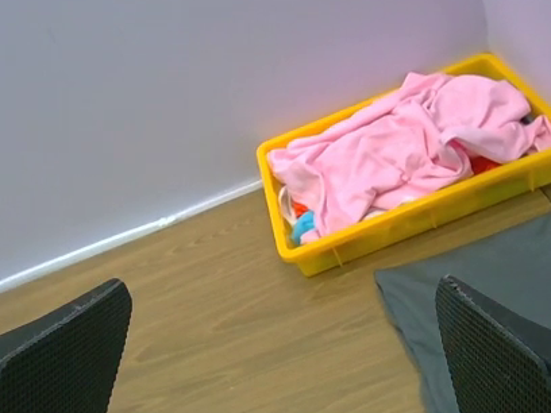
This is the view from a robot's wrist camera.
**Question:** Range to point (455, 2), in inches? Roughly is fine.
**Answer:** 28 in

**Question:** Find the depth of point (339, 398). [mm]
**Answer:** 542 mm

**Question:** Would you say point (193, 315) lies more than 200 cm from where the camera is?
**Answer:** no

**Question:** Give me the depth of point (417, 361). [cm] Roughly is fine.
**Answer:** 53 cm

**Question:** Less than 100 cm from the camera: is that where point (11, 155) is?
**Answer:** yes

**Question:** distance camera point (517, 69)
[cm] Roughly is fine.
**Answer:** 69 cm

